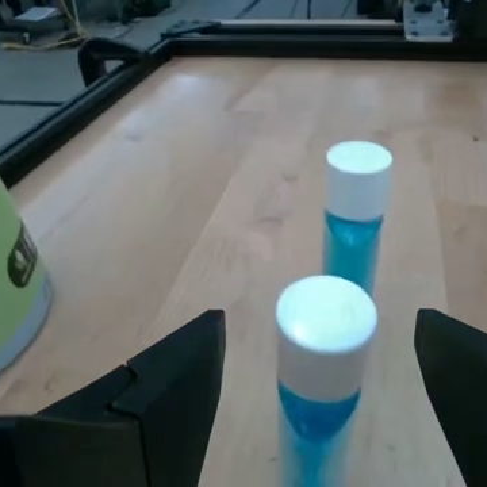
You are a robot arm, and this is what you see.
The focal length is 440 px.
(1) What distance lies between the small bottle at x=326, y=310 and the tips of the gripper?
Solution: about 13 mm
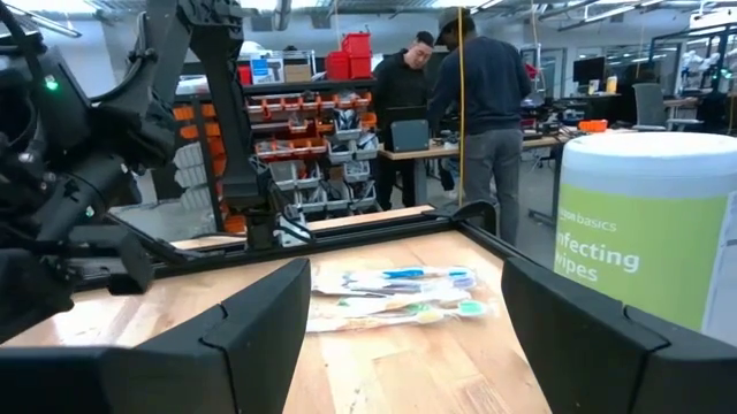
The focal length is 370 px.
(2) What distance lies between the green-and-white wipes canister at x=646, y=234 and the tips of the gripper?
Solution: about 217 mm
